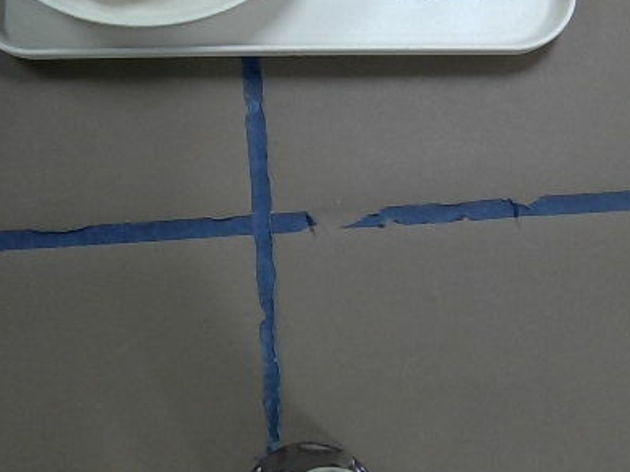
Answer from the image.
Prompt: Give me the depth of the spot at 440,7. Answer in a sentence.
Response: The camera is 39.1 cm from the spot at 440,7.

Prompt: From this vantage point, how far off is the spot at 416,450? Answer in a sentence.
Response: I'd say 34.9 cm.

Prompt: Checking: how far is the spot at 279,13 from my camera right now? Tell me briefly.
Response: Somewhere near 38.5 cm.

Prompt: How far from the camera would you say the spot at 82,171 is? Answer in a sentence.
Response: It's 36.7 cm away.

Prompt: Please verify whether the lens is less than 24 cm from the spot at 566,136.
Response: Nope.

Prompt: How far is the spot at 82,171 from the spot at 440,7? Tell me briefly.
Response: About 20.1 cm.

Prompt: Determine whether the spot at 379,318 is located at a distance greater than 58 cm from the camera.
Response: Nope.

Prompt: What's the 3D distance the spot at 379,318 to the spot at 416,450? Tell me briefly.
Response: Roughly 6.4 cm in a straight line.

